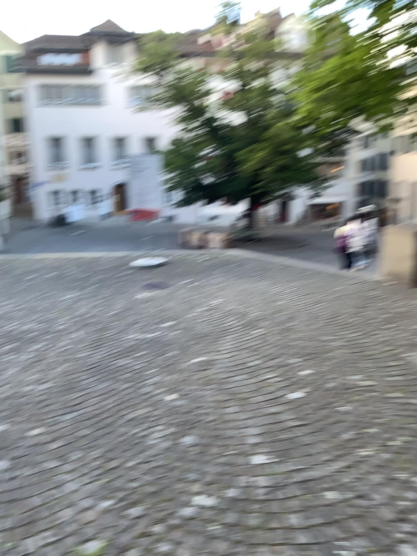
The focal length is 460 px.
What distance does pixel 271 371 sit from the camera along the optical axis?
3.63m

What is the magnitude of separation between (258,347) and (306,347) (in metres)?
0.43

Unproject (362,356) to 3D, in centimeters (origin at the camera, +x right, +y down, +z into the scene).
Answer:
(132, 72, 393)

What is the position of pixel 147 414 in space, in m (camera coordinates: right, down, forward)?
(-0.38, 0.91, 2.92)

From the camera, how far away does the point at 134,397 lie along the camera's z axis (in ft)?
10.5

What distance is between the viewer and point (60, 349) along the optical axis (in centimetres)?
436

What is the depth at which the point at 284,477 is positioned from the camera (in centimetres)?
218

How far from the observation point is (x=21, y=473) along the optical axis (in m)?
2.29

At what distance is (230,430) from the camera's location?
267cm

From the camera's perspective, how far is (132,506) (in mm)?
1987

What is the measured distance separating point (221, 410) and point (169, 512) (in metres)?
1.05

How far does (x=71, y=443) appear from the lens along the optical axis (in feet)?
8.47

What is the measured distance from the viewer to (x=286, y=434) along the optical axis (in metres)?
2.60

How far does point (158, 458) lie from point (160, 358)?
1654 mm

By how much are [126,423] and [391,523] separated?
61.6 inches

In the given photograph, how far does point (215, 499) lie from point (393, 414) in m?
1.37

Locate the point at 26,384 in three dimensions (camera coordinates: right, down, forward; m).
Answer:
(-1.38, 0.86, 3.51)
